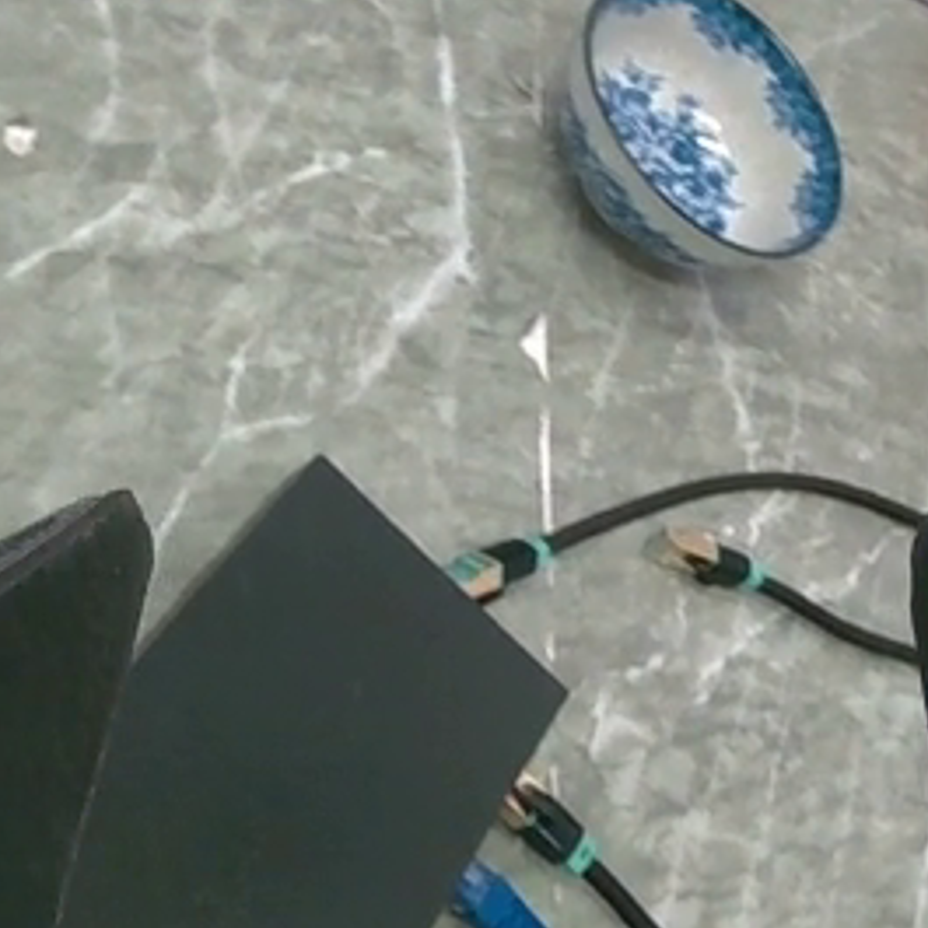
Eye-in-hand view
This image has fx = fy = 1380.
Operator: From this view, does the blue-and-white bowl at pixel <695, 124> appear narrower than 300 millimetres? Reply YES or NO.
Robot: YES
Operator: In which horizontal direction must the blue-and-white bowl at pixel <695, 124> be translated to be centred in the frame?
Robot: Left
